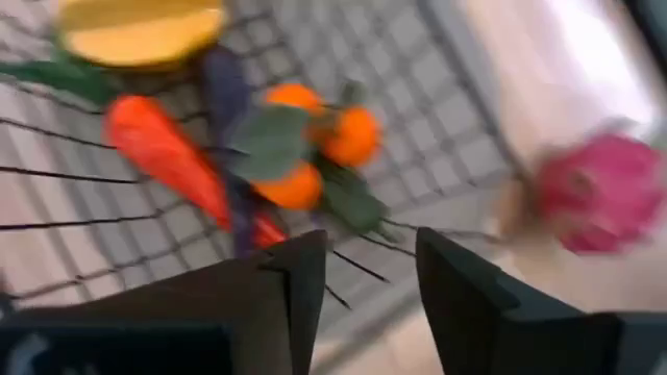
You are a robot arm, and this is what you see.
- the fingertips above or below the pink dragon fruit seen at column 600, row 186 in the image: below
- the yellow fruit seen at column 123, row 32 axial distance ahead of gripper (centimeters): 11.3
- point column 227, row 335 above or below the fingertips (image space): below
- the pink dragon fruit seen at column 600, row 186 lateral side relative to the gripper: right
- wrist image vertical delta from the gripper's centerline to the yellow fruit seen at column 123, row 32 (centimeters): up: 7.2
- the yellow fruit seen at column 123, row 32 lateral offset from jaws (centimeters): left: 13.1
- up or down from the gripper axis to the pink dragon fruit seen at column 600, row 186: down
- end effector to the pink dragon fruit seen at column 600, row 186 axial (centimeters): 15.7
